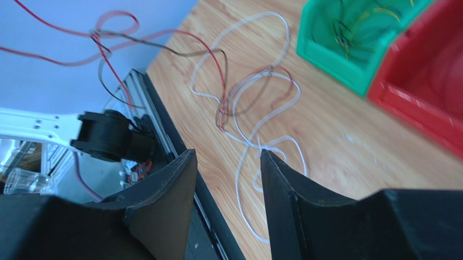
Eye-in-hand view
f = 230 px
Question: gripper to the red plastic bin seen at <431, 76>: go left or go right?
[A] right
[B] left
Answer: [A]

